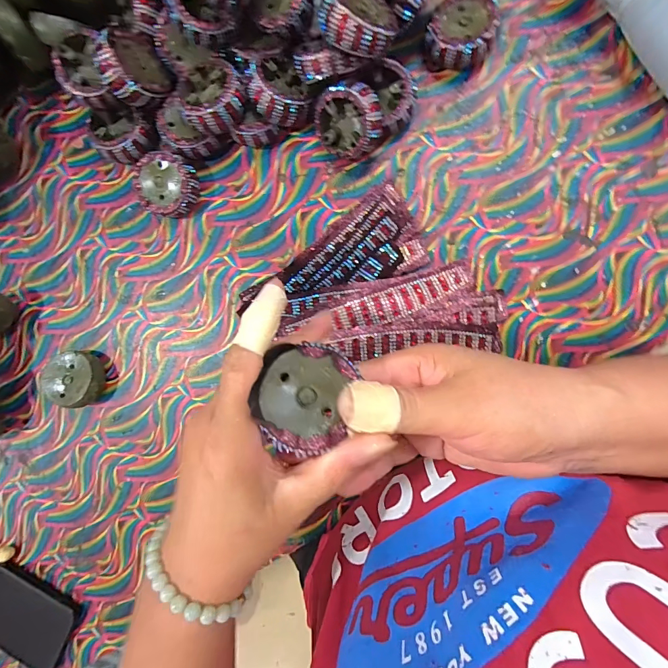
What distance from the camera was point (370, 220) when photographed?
30.3cm

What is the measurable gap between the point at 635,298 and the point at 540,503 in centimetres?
19.3

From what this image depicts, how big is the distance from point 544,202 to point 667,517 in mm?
240

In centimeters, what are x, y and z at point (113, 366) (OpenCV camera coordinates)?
(-21.1, 3.1, 36.0)

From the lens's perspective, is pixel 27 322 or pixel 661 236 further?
pixel 27 322

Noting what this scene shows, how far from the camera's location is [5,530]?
1.242 ft

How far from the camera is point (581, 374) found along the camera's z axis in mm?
186

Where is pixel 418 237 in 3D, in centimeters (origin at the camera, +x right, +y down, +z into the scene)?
(7.1, -8.1, 31.9)

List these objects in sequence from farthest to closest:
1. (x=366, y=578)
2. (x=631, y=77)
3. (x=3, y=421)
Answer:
(x=3, y=421)
(x=631, y=77)
(x=366, y=578)

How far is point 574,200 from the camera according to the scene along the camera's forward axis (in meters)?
0.305

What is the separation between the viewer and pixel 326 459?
176mm

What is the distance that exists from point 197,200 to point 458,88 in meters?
0.245

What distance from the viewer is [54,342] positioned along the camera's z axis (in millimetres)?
366

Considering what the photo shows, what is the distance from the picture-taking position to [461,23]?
0.293 metres

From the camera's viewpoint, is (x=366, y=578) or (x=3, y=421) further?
(x=3, y=421)

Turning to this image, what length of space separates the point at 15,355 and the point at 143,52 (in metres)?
0.307

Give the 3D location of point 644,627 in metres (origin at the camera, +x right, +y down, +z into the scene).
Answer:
(0.106, 0.100, 0.128)

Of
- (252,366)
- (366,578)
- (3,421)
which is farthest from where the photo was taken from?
(3,421)

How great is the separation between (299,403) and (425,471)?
0.145m

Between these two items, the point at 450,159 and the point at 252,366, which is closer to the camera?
the point at 252,366

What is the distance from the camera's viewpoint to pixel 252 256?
34.1 centimetres

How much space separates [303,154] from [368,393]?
0.251 meters

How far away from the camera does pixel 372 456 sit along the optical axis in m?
0.172
